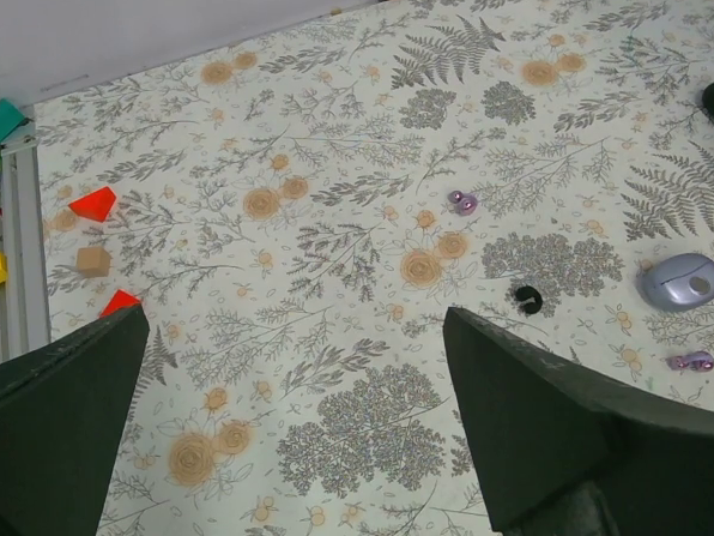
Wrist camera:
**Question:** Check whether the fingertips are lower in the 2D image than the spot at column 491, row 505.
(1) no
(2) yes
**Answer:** (1)

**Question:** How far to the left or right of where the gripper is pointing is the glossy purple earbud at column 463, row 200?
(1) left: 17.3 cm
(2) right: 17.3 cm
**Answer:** (2)

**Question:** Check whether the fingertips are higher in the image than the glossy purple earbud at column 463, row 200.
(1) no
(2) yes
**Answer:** (1)

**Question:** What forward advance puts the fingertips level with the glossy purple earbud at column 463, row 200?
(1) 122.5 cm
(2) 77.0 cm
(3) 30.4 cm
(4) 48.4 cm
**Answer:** (3)

